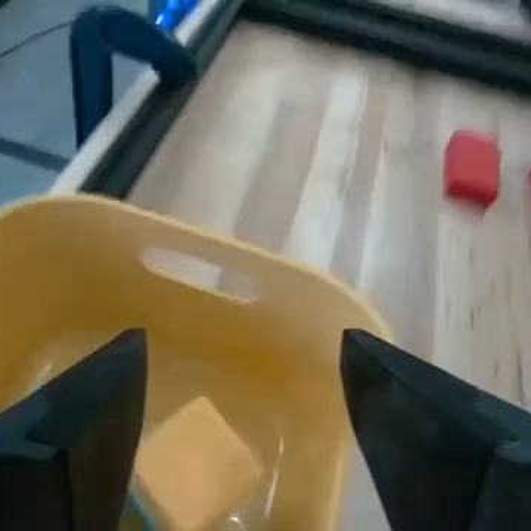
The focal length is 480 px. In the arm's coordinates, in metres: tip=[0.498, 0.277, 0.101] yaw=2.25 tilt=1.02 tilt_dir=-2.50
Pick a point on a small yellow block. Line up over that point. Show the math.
Small yellow block: pixel (196, 462)
Going straight down, the gripper lands at: (224, 445)
Gap right in the picture ≈ -0.009 m
Gap up in the picture ≈ -0.006 m
Picture right, in the arm's axes = (cos(yaw), sin(yaw)) = (cos(2.25), sin(2.25)) = (-0.628, 0.778)
Picture up, in the arm's axes = (-sin(yaw), cos(yaw)) = (-0.778, -0.628)
Move = gap right × picture right + gap up × picture up = -0.009 × (-0.628, 0.778) + (-0.006) × (-0.778, -0.628) = (0.010, -0.003) m
Goal = tip + move = (0.498, 0.277) + (0.010, -0.003) = (0.508, 0.274) m
Distance to move = √(0.010² + (-0.003)²) = 0.010 m
Lined up to begin with (within 0.02 m)? 0.010 < 0.02, so yes
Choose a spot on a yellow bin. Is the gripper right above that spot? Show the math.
Yellow bin: pixel (49, 280)
Going straight down, the gripper lands at: (224, 445)
Gap right in the picture ≈ -0.068 m
Gap up in the picture ≈ 0.060 m
Picture right, in the arm's axes = (cos(yaw), sin(yaw)) = (cos(2.25), sin(2.25)) = (-0.628, 0.778)
Picture up, in the arm's axes = (-sin(yaw), cos(yaw)) = (-0.778, -0.628)
Move = gap right × picture right + gap up × picture up = -0.068 × (-0.628, 0.778) + 0.060 × (-0.778, -0.628) = (-0.004, -0.091) m
Goal = tip + move = (0.498, 0.277) + (-0.004, -0.091) = (0.494, 0.186) m
Distance to move = √((-0.004)² + (-0.091)²) = 0.091 m
Lined up (within 0.02 m)? 0.091 ≥ 0.02, so no
